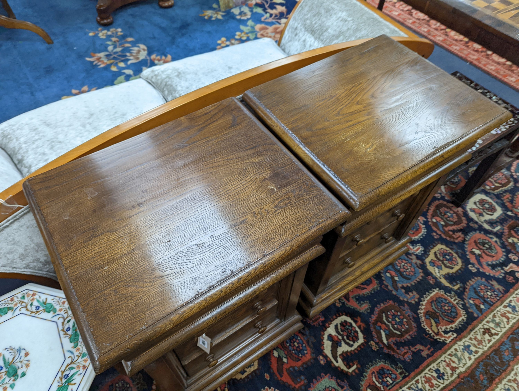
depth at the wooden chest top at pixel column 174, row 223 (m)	0.76
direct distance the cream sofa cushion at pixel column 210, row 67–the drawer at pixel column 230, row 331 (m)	1.03
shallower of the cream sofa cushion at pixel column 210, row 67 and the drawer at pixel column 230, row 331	drawer
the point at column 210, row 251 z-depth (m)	0.73
